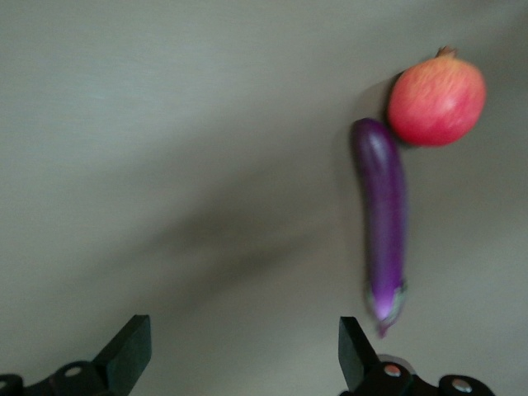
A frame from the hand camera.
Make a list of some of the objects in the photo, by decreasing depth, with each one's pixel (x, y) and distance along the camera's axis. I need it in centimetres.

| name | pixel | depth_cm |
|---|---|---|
| purple eggplant | [376, 157] | 29.3 |
| red pomegranate | [436, 101] | 26.1 |

